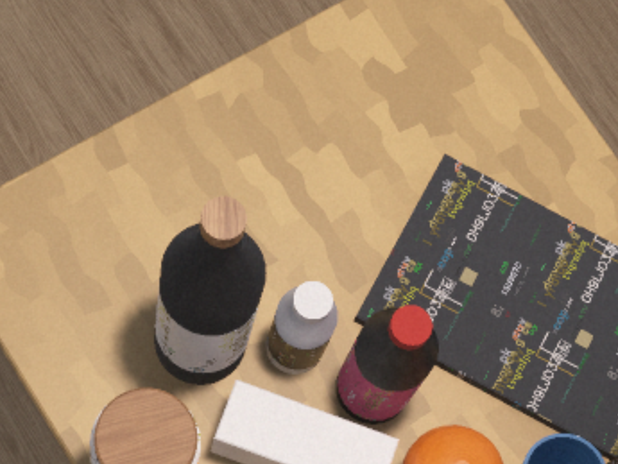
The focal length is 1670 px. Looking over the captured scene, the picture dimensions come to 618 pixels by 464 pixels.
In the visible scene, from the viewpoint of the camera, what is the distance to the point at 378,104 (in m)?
1.46

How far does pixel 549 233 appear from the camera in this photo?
1.42 metres

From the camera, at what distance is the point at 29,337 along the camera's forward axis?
1356 millimetres

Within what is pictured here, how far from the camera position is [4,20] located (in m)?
2.33

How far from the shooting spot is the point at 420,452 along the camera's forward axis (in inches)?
51.11

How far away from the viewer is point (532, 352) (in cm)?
138.4

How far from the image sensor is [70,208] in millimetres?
1396

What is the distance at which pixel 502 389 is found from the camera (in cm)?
137.1
